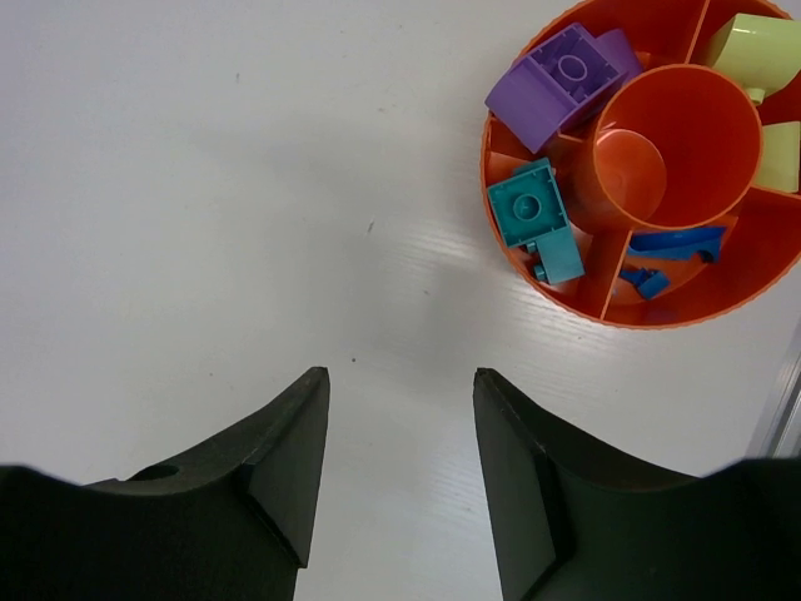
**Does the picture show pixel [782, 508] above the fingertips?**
No.

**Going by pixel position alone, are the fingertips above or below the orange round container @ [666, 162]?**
In the photo, the fingertips are below the orange round container @ [666, 162].

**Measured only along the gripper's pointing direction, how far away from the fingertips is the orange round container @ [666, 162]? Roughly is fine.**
Measured along the approach axis, the fingertips are short of the orange round container @ [666, 162] by 6 inches.

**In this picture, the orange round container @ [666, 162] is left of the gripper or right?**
The orange round container @ [666, 162] lies to the gripper's right.

